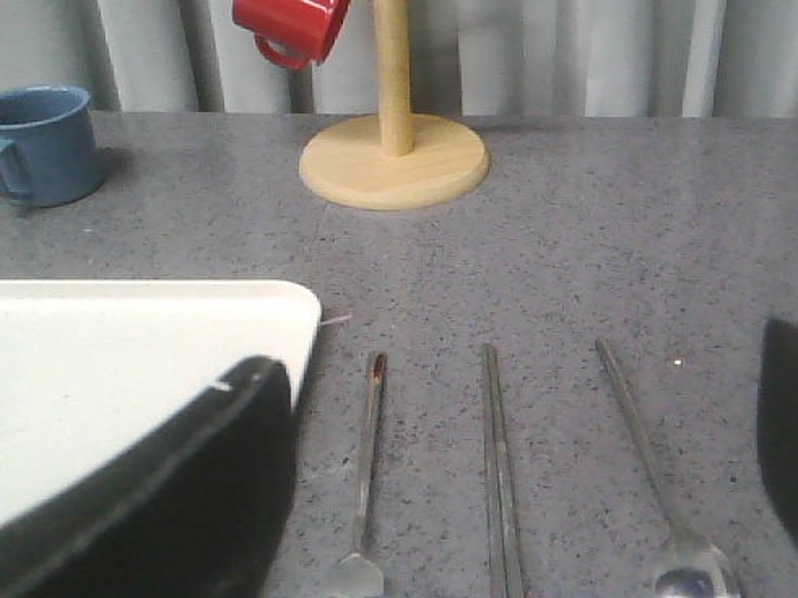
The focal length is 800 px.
| the tray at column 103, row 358 left/right of gripper | left |
| the spoon at column 694, row 569 horizontal offset from tool tip (mm; positive means left) | -71 |
| the spoon at column 694, row 569 ahead of fingertips along the gripper's pointing direction (mm) | 165 |
| gripper approach distance the tray (mm) | 280 |
